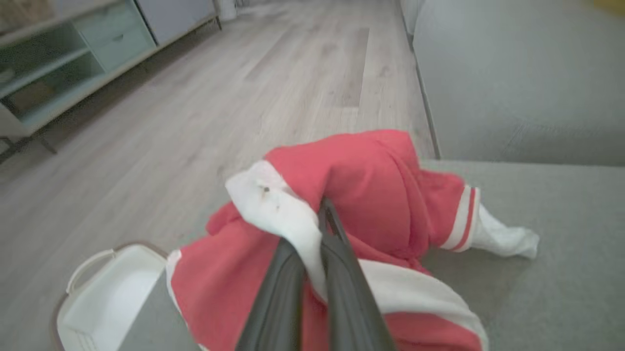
Looking at this photo, what's the depth of the low cabinet at (58,63), in millimeters? Roughly is fine.
about 1152 millimeters
camera to the spot at pixel (521,24) distance pls
Measure in millimeters. Roughly is fine.
about 623 millimeters
Camera-to-spot at pixel (474,264) range, in millimeters? Roughly is fine.
about 209 millimeters
Give me the depth of the spot at pixel (133,270). Measure in millimeters. Roughly is fine.
about 566 millimeters
Estimate depth: the spot at pixel (54,291). Measure in millimeters. Roughly is fine.
about 662 millimeters
